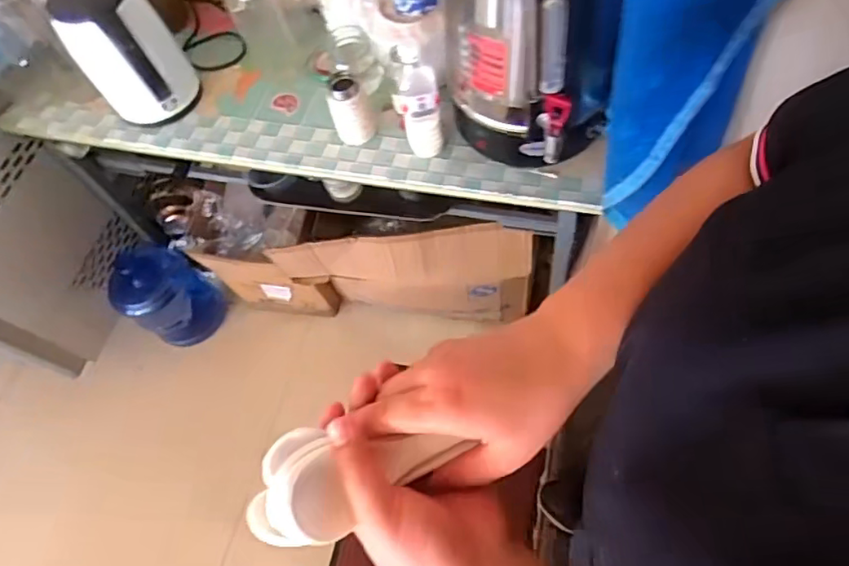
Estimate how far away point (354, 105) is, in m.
0.97
